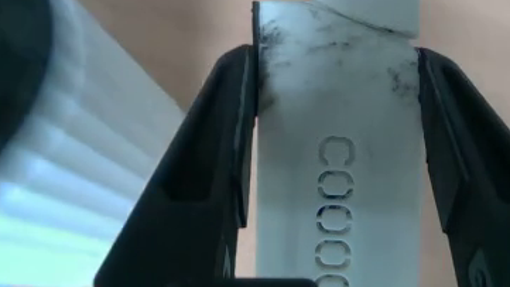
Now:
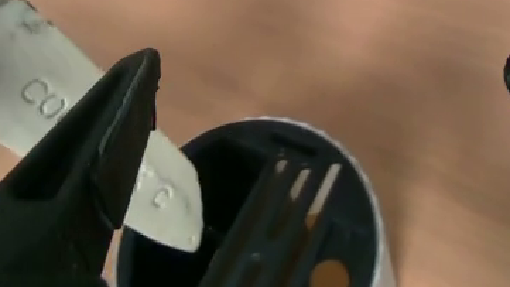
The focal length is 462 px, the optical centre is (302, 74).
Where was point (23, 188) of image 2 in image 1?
on the gripper
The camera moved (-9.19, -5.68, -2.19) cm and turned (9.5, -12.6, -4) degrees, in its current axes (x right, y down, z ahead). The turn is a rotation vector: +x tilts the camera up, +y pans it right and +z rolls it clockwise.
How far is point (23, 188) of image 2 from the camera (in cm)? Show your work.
Same point in image 1: it moves with the camera, so can't triangulate
Depth ≈ 8.0 cm
